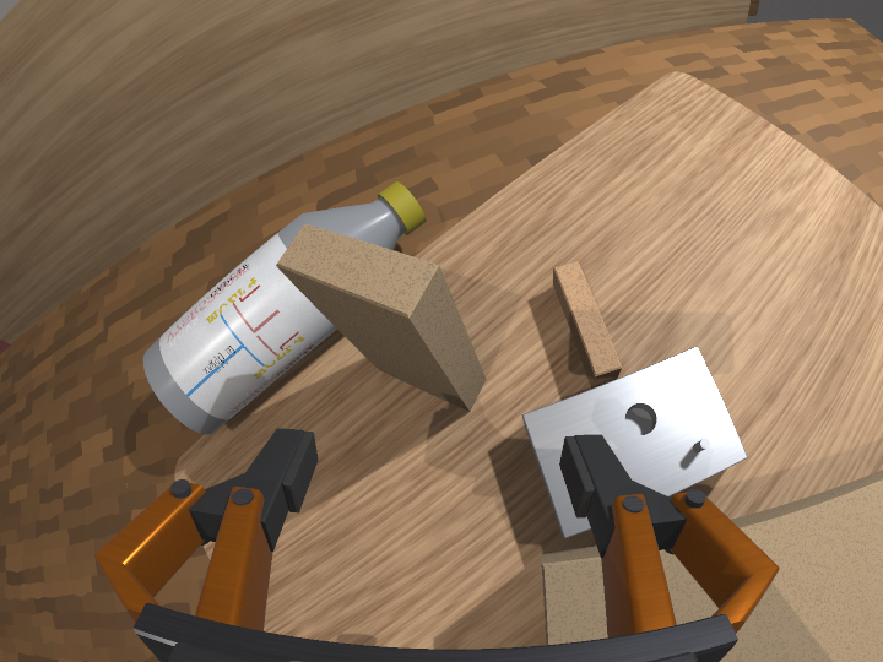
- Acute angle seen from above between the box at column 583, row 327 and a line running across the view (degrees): 78
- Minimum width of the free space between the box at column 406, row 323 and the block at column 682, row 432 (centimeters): 2.8
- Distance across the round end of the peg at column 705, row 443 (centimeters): 0.5
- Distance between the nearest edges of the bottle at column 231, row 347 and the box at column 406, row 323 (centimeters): 1.7
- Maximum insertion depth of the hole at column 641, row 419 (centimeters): 0.9
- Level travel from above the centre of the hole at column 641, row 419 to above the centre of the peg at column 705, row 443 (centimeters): 3.0
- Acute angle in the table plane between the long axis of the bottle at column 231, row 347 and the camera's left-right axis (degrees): 37
